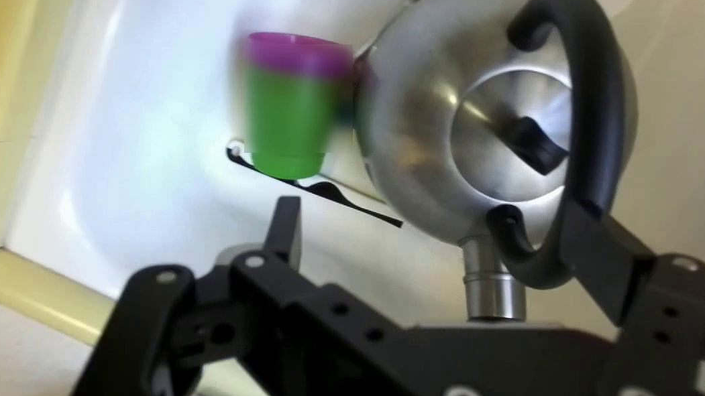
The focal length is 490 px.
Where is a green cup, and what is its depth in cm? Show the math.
Location: (298, 65)
Opposite edges: (246, 101), (337, 113)
Span in the image = √((337 − 246)² + (113 − 101)²) = 92 px
True span ≈ 6.7 cm
Distance = focal length × true span ÷ span in the image = 490 × 6.7 ÷ 92 = 35.7 cm
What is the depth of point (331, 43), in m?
0.382
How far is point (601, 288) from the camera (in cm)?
13.7
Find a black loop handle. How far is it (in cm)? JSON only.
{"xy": [600, 115], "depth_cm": 14.9}
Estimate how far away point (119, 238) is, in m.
0.316
